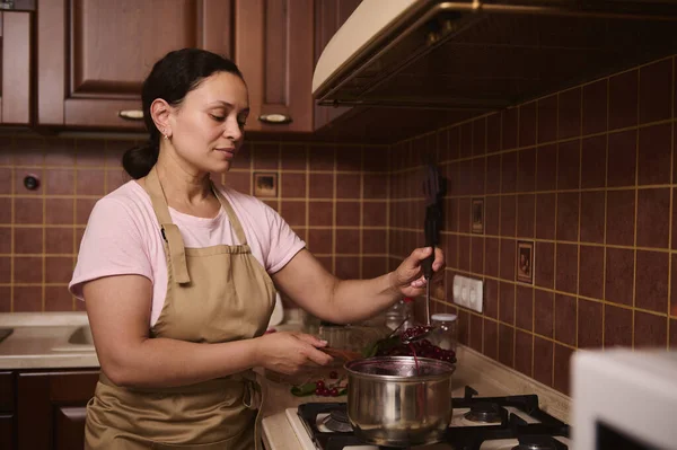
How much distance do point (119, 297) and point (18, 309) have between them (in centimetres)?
129

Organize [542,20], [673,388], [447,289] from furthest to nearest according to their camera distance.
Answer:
1. [447,289]
2. [542,20]
3. [673,388]

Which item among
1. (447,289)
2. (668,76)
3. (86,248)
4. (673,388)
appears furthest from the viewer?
(447,289)

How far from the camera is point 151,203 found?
52.5 inches

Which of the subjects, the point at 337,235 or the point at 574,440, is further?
the point at 337,235

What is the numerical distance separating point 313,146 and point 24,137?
962 millimetres

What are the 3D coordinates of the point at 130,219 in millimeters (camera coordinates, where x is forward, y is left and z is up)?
(1264, 383, 10)

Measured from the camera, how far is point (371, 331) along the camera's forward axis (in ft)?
5.55

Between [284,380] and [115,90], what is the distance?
3.26 ft

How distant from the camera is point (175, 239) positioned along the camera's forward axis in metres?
1.29

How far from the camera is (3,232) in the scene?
2.26 m

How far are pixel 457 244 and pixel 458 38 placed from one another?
3.34ft

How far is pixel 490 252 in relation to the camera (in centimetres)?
164

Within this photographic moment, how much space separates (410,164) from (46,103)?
1110mm

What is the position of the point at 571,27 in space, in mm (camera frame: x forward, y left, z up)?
(826, -280, 238)

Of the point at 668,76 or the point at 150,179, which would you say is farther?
the point at 150,179

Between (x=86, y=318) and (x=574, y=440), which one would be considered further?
(x=86, y=318)

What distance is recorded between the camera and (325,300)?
5.05ft

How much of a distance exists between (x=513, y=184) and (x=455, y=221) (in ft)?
1.17

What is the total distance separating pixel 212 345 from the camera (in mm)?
1199

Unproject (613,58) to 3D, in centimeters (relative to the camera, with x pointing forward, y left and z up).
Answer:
(104, -41, 25)

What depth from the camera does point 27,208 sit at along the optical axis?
2275 millimetres

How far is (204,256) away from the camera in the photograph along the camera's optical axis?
53.2 inches
